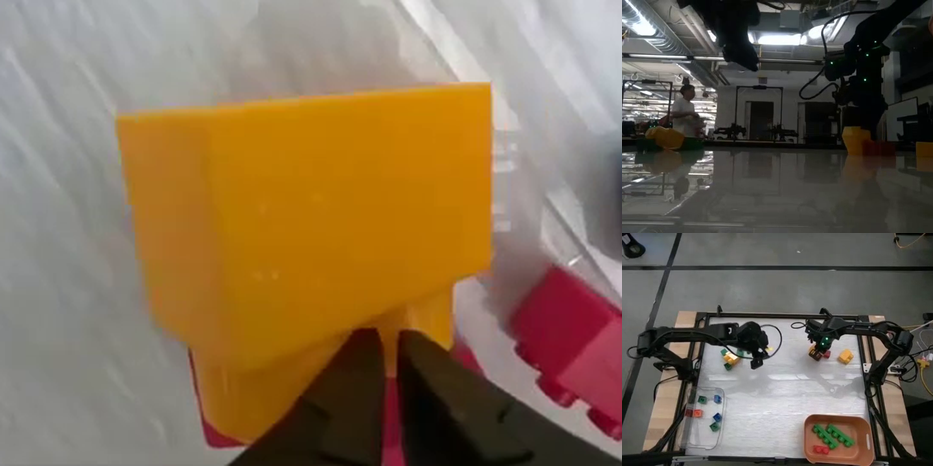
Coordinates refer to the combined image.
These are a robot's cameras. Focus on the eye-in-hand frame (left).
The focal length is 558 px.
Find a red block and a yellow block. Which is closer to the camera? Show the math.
Red block: pixel (614, 365), depth ≈ 11.9 cm
Yellow block: pixel (311, 215), depth ≈ 8.9 cm
Compare the depths: 8.9 < 11.9
Closer: yellow block
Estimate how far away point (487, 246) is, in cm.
11.3
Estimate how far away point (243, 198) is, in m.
0.08
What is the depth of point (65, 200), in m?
0.14
